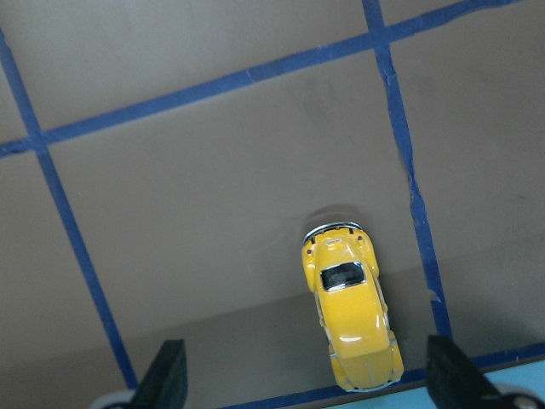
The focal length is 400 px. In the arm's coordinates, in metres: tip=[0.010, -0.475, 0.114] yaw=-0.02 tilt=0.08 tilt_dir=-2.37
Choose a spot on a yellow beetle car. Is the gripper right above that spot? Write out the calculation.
Yellow beetle car: pixel (339, 262)
Going straight down, the gripper lands at: (300, 264)
Error right in the image ≈ 0.024 m
Error up in the image ≈ 0.005 m
Image right, in the arm's axes = (cos(yaw), sin(yaw)) = (cos(-0.02), sin(-0.02)) = (1.000, -0.020)
Image up, in the arm's axes = (-sin(yaw), cos(yaw)) = (0.020, 1.000)
Move = error right · image right + error up · image up = 0.024 · (1.000, -0.020) + 0.005 · (0.020, 1.000) = (0.024, 0.005) m
Target = tip + move = (0.010, -0.475) + (0.024, 0.005) = (0.034, -0.470) m
Distance to move = √(0.024² + 0.005²) = 0.025 m
Lined up (within 0.02 m)? 0.025 ≥ 0.02, so no
